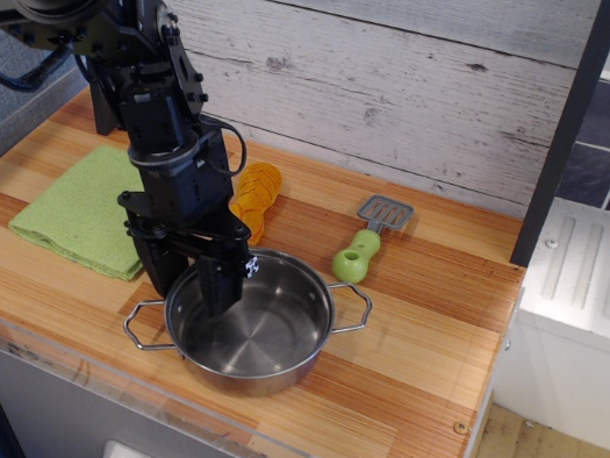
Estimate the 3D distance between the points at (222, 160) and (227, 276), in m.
0.068
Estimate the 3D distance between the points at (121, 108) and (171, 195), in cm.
5.5
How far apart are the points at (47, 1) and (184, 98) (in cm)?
10.6
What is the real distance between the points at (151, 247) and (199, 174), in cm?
6.3
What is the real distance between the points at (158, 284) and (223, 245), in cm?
7.2
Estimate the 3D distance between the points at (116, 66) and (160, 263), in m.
0.138
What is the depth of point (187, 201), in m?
0.401
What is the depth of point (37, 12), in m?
0.274
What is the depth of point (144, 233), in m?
0.436
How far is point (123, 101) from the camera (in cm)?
36.9
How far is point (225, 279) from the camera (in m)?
0.414
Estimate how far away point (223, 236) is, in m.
0.392
